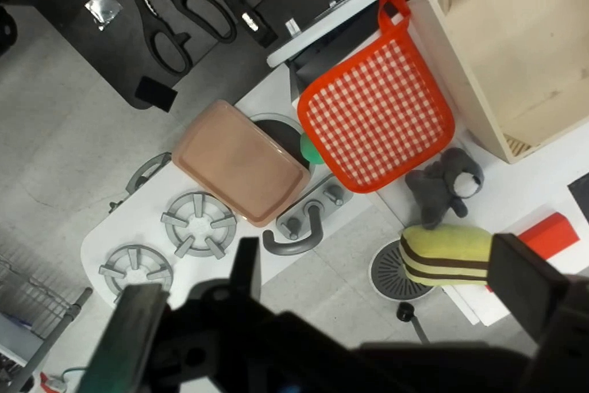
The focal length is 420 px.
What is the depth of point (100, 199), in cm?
124.9
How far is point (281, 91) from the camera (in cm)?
70.6
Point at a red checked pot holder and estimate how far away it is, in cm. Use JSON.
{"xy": [376, 118], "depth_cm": 34.4}
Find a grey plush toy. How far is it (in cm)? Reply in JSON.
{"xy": [438, 186], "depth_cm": 34.4}
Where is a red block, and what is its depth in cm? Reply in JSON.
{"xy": [547, 235], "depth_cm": 37.9}
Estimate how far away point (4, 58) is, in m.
1.107
